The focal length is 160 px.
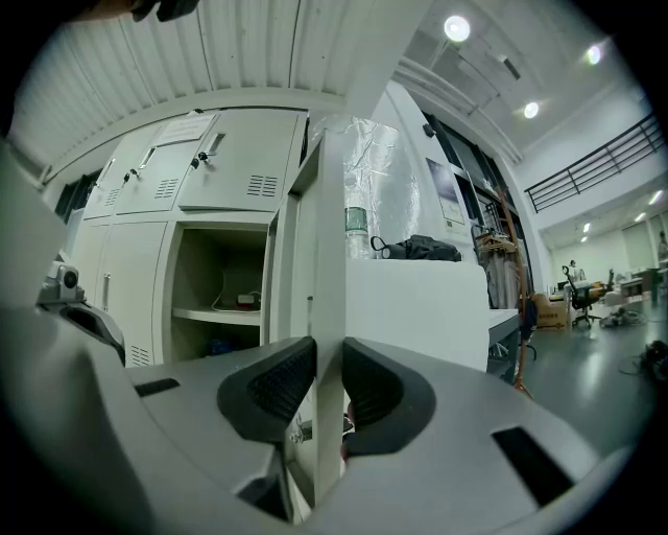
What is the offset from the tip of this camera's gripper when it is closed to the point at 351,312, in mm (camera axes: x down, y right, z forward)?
(39, 40, 177)

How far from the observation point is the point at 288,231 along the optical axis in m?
0.204

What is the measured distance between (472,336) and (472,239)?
134.7 cm

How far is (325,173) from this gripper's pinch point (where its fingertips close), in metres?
0.132

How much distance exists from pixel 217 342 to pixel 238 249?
0.374 meters

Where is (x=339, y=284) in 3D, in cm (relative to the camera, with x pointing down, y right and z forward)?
(1.6, 0.5, 11.4)

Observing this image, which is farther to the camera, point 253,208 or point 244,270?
point 244,270

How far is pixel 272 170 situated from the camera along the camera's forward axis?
1.187ft

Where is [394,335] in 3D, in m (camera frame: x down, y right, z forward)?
(0.142, 0.118, 0.280)

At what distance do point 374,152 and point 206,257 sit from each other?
0.710 metres

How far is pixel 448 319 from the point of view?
0.974 feet

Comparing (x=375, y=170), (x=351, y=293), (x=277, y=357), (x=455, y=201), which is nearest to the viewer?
(x=277, y=357)

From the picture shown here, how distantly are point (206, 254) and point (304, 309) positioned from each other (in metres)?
0.497

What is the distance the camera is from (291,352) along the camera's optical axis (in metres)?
0.084

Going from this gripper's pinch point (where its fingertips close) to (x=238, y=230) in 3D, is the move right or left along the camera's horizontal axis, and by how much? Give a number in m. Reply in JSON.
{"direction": "left", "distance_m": 0.223}

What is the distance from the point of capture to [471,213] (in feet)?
5.965

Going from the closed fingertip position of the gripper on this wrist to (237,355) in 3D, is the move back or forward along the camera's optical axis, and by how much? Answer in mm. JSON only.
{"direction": "back", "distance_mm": 37}

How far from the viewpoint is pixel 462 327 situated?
300 mm

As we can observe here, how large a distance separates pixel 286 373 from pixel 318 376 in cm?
3.7

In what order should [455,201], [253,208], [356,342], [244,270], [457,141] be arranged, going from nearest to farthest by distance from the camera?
[356,342] → [253,208] → [244,270] → [455,201] → [457,141]

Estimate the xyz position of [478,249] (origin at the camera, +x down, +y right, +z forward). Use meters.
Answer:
(-0.134, 1.390, 1.190)

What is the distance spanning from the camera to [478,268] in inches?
13.30

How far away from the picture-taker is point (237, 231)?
38.3cm

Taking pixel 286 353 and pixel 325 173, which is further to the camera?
pixel 325 173

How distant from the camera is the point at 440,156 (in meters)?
1.357

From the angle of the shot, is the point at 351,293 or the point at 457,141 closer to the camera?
the point at 351,293

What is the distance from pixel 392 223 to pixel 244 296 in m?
0.550
